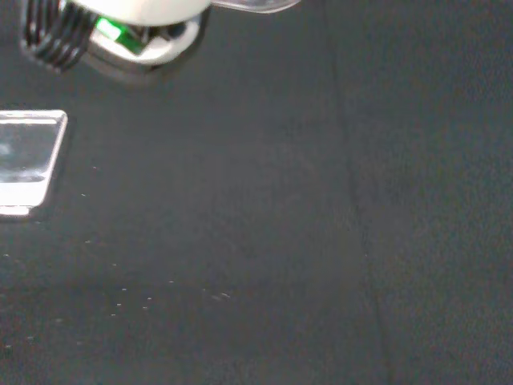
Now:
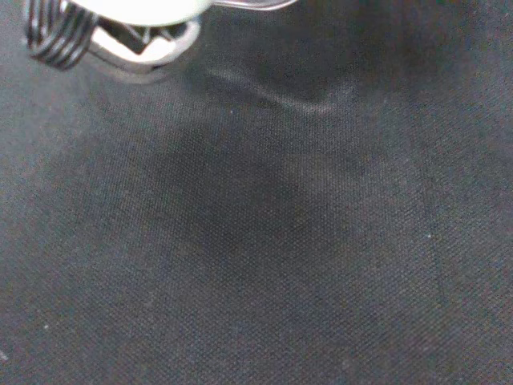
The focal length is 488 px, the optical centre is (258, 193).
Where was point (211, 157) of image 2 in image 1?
[287, 225]
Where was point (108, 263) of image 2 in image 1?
[255, 264]
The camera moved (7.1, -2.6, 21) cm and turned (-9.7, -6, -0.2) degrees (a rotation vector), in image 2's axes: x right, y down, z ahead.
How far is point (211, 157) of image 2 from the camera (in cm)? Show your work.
In image 1: (287, 225)
Lens distortion: small
Without the rotation = (287, 225) rotated by (9.7, 6, 0.2) degrees = (339, 142)
Parallax in x = 339 - 211 = 128 px
Pixels from centre = 339 - 258 = 81 px
Depth = (focal length · move right - pixels from centre · move ahead) / parallax = (488 · 7.1 - 81 · 21) / 128 = (3464.8 - 1701) / 128 = 1763.8 / 128 = 13.8 cm
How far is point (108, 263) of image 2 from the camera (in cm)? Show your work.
In image 1: (255, 264)
Lens distortion: small
Without the rotation = (255, 264) rotated by (9.7, 6, 0.2) degrees = (306, 181)
Parallax in x = 306 - 108 = 198 px
Pixels from centre = 306 - 258 = 48 px
Depth = (focal length · move right - pixels from centre · move ahead) / parallax = (488 · 7.1 - 48 · 21) / 198 = (3464.8 - 1008) / 198 = 2456.8 / 198 = 12.4 cm
